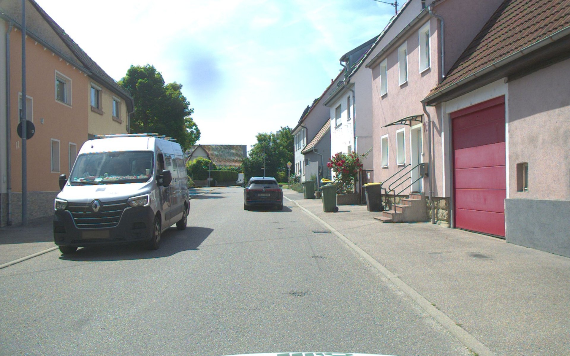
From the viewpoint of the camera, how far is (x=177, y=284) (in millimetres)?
6837

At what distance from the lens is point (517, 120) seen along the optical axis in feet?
32.4

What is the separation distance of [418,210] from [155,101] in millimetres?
27558

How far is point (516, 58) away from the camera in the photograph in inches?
363

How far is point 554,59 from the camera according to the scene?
28.9 feet

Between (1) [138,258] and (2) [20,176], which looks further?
(2) [20,176]

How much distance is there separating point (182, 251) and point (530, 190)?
23.3ft

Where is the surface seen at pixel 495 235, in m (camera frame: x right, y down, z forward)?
(4.78, 1.32, 11.11)

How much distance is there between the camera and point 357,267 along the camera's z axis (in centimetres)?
832

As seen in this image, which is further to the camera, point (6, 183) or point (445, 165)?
point (6, 183)

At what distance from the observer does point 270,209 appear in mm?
22521

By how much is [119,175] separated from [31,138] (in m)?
5.38

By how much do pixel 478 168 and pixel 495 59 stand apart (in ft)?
8.71

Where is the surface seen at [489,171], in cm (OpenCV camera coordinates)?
(468, -9, 1124)

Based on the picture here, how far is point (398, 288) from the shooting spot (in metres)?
6.80

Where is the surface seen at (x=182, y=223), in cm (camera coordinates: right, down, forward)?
(-317, 136, 1414)

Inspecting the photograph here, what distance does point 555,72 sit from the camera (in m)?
8.70

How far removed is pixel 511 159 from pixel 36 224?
46.8 feet

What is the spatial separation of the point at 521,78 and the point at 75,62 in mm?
19409

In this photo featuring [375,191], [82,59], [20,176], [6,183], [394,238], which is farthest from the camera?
[82,59]

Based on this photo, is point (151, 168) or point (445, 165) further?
point (445, 165)

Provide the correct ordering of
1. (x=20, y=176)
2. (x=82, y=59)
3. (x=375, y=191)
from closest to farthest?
(x=20, y=176) → (x=375, y=191) → (x=82, y=59)

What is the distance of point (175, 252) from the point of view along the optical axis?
975cm
